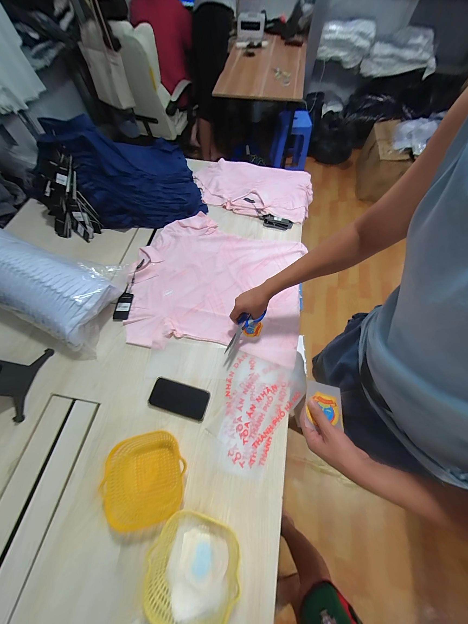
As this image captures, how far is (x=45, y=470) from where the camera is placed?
0.53m

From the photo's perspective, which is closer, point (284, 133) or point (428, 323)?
point (428, 323)

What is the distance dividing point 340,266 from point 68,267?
76.1 centimetres

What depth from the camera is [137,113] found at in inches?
65.64

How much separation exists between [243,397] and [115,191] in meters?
0.86

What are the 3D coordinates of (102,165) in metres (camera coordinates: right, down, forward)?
(-0.481, -0.536, 0.771)

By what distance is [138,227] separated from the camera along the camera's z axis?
87.3 centimetres

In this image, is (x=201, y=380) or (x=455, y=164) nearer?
(x=455, y=164)

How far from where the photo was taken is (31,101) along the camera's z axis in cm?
146.2

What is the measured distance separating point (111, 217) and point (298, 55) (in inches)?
82.06

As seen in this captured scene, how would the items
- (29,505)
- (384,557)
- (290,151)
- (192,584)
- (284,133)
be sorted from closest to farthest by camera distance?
(192,584), (29,505), (384,557), (284,133), (290,151)

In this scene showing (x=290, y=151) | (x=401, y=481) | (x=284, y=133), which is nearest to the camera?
(x=401, y=481)

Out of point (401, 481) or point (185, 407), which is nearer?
point (401, 481)

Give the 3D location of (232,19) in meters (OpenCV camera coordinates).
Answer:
(-0.012, -2.075, 1.492)

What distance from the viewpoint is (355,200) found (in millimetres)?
1863

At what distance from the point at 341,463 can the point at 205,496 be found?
1.116 feet

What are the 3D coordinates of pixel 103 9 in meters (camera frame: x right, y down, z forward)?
(-0.835, -1.947, 1.354)

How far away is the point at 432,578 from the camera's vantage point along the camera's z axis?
100.6 cm

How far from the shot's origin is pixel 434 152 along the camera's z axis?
259 millimetres

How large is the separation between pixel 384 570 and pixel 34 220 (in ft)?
7.31

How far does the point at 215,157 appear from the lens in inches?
94.94

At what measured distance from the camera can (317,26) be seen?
1615mm

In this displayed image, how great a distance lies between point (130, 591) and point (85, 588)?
0.09 metres
